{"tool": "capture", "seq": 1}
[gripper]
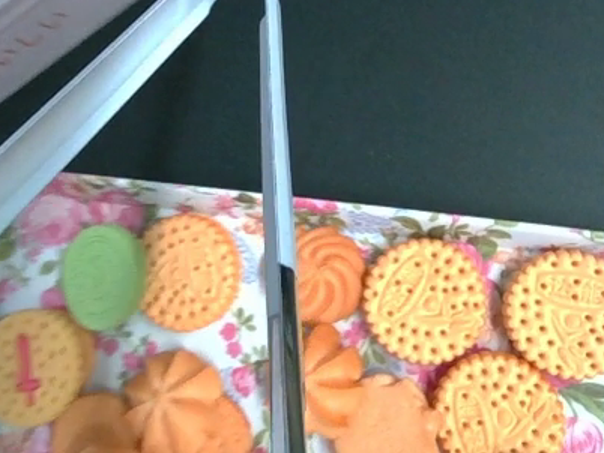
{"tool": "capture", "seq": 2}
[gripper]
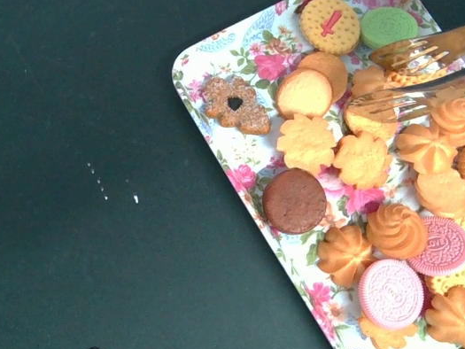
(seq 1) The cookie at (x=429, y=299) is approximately 4.8 centimetres in width.
